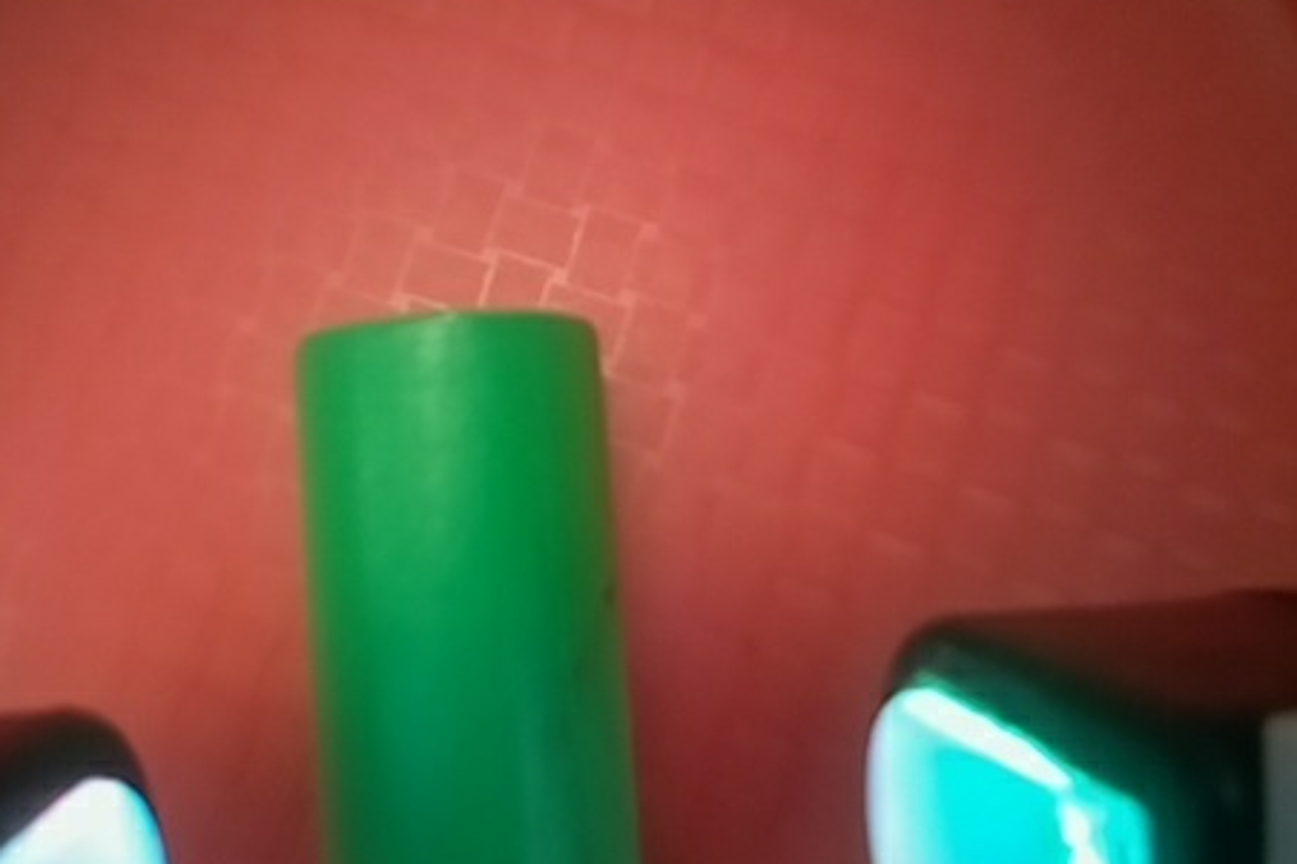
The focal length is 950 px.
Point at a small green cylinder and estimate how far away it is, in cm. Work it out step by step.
Position in the image: (472, 690)
Endpoints: (316, 702), (622, 684)
Size in pixels = √((622 - 316)² + (702 - 684)²) = 307 px
Actual size ≈ 2.8 cm
Depth = focal length · actual size / size in pixels = 950 · 2.8 / 307 = 8.7 cm
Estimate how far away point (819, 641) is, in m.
0.104
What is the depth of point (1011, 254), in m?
0.109
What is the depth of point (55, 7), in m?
0.117
